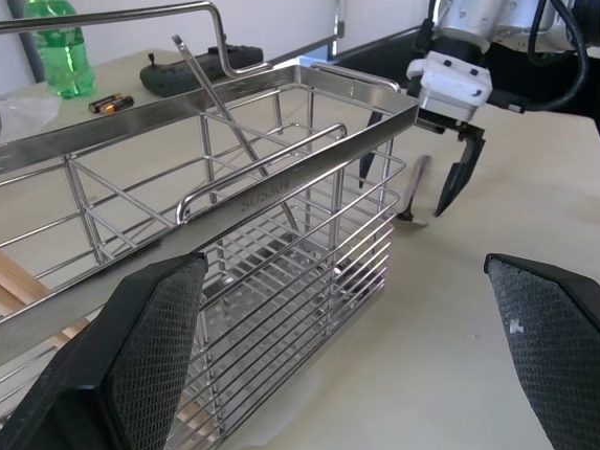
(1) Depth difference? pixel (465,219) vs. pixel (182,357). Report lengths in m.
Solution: 0.271
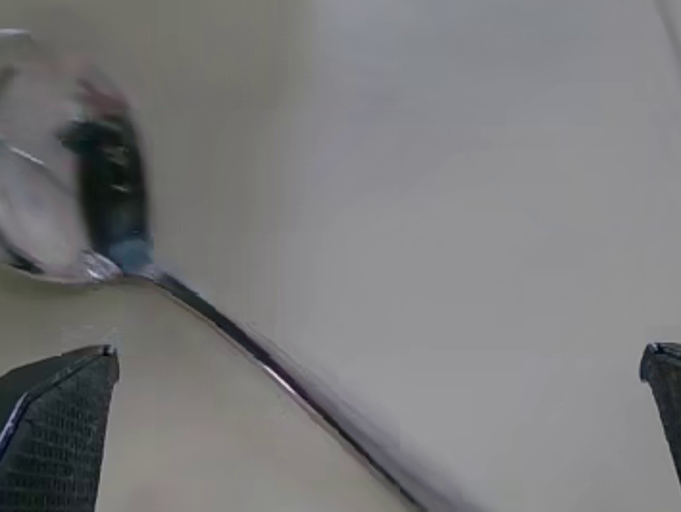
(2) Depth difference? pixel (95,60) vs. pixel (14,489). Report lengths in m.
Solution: 0.101
